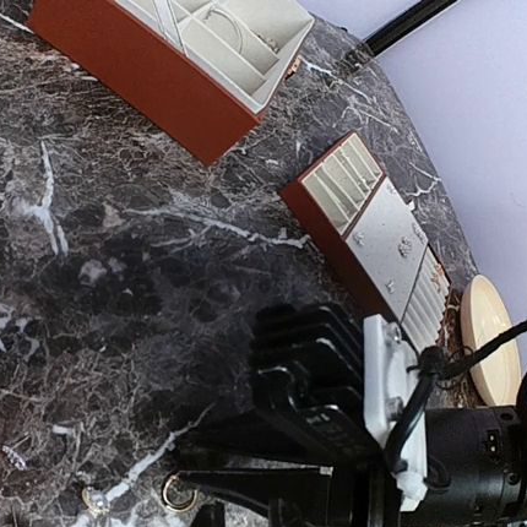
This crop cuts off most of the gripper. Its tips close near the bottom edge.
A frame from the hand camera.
the jewelry tray @ (250, 72) depth value (cm): 30.1
wrist cam up-down from the gripper's centerline to the jewelry tray @ (250, 72) (cm; count up as positive): +12.6
left/right shift for the jewelry tray @ (250, 72) (cm; use signs: + is left): -0.6
